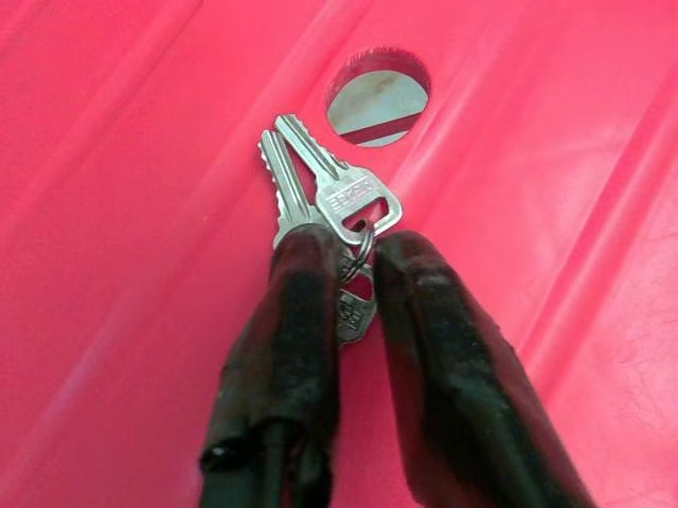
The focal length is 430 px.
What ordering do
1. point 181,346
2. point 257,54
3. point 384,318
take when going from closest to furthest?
1. point 384,318
2. point 181,346
3. point 257,54

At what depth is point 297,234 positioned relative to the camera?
0.104 m

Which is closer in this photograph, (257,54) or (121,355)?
(121,355)

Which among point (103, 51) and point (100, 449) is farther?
point (103, 51)

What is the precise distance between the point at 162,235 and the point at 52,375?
0.044 meters

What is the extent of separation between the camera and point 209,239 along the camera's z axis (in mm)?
116

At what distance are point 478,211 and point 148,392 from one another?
0.095 meters

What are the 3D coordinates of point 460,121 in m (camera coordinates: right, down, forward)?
(0.035, -0.035, 0.119)

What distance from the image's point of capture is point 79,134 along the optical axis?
0.127 metres

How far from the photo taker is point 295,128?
4.72 inches

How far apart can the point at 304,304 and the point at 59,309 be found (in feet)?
0.267

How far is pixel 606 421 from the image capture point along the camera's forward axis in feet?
0.316

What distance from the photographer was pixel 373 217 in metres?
0.119

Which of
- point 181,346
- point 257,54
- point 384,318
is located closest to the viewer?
point 384,318

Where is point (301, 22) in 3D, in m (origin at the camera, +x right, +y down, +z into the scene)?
(-0.010, -0.069, 0.132)

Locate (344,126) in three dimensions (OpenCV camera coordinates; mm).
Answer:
(3, -35, 123)

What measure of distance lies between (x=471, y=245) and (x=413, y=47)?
62 millimetres

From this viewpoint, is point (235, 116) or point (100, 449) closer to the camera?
point (100, 449)

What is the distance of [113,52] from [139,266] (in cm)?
7.1

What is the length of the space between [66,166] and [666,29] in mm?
177

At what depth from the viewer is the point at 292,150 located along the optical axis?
119 mm

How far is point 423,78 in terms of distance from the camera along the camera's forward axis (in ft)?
0.409

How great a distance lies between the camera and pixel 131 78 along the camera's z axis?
13.1 centimetres
